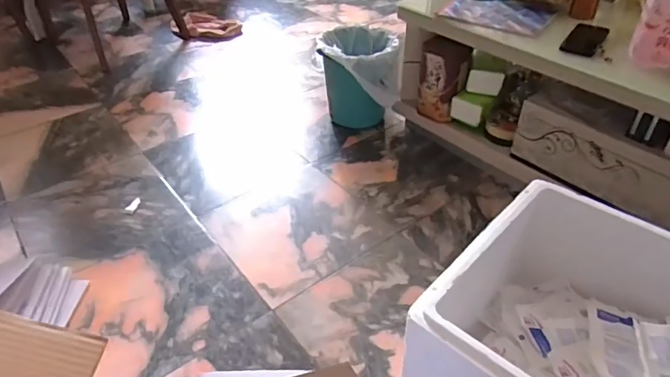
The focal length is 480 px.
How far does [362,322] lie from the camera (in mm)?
1043

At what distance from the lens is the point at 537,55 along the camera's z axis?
3.770 feet

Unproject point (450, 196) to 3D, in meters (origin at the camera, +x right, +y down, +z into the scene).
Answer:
(0.314, 0.023, 1.305)

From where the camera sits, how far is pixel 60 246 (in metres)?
1.257

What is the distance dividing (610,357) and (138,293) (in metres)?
0.960

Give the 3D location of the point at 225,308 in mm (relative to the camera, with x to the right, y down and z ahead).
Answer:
(-246, 268, 1074)

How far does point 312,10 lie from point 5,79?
134.7 centimetres

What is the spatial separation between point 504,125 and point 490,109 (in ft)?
0.189

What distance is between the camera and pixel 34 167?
1.456 meters

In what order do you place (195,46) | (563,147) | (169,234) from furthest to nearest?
(195,46) > (169,234) > (563,147)

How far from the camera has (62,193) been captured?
1.367 meters

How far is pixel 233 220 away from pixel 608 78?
0.966m

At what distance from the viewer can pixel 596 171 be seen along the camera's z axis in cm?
110.1

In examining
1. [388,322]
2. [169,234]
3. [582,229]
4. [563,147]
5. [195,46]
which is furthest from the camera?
[195,46]

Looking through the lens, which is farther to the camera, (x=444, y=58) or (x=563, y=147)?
(x=444, y=58)

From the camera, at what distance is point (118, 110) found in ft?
5.641

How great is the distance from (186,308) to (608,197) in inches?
39.18

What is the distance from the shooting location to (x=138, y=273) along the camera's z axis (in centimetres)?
115.7

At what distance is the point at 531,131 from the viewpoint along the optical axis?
1.199 metres

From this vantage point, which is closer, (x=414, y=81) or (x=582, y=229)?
(x=582, y=229)

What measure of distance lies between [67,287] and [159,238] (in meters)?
0.237

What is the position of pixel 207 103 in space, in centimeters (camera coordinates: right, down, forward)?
(-48.1, -32.3, 181.5)

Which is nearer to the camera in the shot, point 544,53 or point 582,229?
point 582,229
